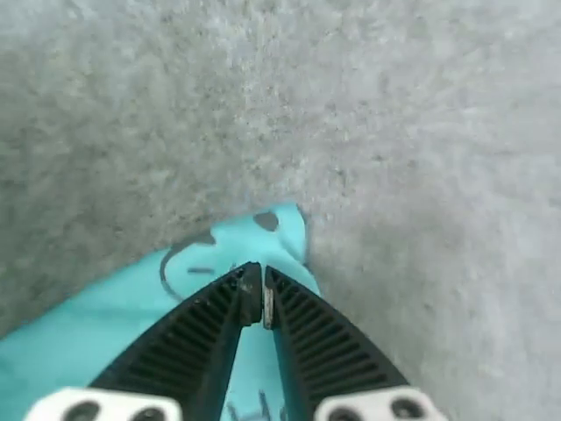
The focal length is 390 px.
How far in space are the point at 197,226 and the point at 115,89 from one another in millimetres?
57

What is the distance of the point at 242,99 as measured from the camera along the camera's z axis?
0.152m

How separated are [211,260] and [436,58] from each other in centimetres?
12.6

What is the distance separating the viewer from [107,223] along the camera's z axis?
0.147m

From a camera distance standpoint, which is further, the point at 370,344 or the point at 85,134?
the point at 85,134

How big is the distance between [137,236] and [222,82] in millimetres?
66

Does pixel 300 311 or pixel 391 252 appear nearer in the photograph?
pixel 300 311

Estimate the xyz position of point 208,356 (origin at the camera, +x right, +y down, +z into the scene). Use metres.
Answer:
(-0.019, 0.034, 0.092)

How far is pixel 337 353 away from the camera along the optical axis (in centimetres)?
9.3

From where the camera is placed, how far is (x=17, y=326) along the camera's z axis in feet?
0.472

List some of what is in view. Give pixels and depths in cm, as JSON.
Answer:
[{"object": "teal shirt", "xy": [263, 237], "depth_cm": 14.5}]

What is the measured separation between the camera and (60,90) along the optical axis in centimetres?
13.6

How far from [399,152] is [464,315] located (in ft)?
0.286

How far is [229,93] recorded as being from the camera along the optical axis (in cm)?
15.0

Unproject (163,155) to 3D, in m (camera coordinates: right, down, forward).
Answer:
(-0.047, -0.021, 0.148)

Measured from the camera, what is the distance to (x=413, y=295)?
0.604ft

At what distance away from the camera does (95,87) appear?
13.9 centimetres

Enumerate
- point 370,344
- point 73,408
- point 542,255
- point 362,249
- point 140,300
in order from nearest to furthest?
point 73,408 < point 370,344 < point 140,300 < point 362,249 < point 542,255
